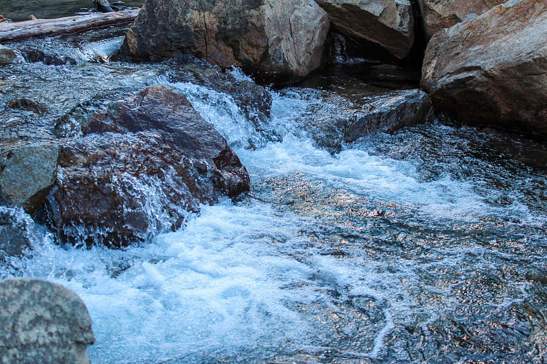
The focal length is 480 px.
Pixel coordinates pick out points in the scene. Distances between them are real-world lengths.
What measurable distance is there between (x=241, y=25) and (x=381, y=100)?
2.20 meters

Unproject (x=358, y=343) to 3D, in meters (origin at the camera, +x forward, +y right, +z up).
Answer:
(2.60, 0.46, -0.87)

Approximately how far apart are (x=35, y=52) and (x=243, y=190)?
170 inches

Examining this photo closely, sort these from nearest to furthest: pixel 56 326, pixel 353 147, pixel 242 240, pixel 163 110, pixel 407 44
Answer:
pixel 56 326 → pixel 242 240 → pixel 163 110 → pixel 353 147 → pixel 407 44

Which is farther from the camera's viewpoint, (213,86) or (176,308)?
(213,86)

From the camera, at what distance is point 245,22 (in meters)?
6.61

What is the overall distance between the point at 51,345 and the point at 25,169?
2.00 meters

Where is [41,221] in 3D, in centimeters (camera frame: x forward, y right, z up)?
(342, -165, -28)

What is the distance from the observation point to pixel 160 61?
6867mm

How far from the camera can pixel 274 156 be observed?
203 inches

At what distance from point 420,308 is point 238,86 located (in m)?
3.97

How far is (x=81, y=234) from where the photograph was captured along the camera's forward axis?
3.46 metres

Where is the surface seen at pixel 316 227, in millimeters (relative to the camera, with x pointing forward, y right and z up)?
(3738, 338, -357)

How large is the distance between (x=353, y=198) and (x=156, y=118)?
1.96m

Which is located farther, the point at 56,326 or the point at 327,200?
the point at 327,200

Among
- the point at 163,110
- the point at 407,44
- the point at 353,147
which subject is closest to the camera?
the point at 163,110

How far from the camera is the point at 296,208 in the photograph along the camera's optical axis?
403cm

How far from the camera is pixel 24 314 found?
1.83 meters

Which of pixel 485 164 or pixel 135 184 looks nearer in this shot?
pixel 135 184

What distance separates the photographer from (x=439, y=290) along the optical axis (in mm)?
3002

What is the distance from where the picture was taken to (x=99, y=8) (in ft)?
36.0

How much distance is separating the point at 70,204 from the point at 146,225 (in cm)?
56

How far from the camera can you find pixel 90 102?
181 inches
